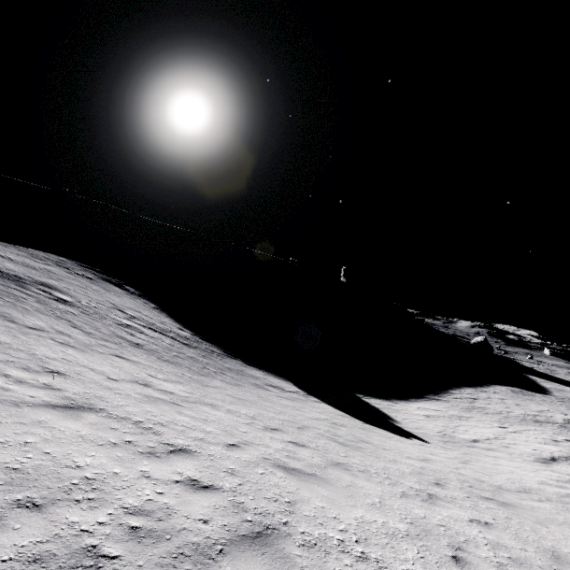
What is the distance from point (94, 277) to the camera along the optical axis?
26956mm

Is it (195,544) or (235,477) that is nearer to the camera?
(195,544)

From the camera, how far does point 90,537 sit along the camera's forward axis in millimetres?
2746

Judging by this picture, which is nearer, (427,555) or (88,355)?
(427,555)

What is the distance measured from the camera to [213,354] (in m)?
19.7

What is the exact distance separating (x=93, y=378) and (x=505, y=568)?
8.95 metres

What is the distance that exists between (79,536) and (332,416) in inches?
498

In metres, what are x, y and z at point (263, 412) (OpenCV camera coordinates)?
(-0.74, 4.52, 10.44)

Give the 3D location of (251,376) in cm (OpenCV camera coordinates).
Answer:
(-202, 559, 1804)

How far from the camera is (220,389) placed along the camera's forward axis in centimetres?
1207

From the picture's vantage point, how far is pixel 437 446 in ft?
44.3

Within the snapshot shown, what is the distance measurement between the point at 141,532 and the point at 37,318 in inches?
451

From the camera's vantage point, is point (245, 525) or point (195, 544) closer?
point (195, 544)

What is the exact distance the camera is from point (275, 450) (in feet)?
22.1

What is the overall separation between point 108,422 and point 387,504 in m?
5.43

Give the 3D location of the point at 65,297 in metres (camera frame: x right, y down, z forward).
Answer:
(-12.53, 0.79, 17.00)

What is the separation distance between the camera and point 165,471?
4.30 meters

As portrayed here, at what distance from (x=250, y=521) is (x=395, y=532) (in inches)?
98.7

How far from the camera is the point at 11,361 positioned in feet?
21.9

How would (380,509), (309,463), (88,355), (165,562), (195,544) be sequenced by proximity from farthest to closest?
(88,355) > (309,463) > (380,509) > (195,544) > (165,562)

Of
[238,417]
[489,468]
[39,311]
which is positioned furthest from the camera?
[39,311]

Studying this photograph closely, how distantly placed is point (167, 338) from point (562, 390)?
56176mm

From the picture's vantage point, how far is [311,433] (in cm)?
967
